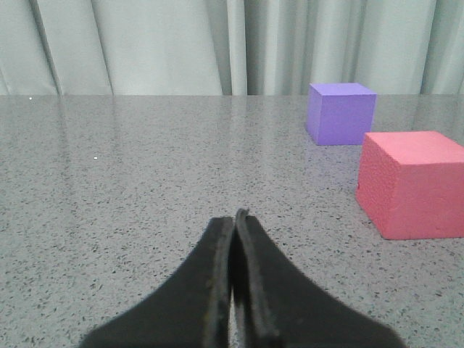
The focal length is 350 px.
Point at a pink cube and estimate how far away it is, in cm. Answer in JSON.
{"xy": [409, 191], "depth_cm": 23.6}
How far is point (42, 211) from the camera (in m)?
0.291
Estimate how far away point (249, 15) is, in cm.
62.3
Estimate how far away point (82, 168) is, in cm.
36.6
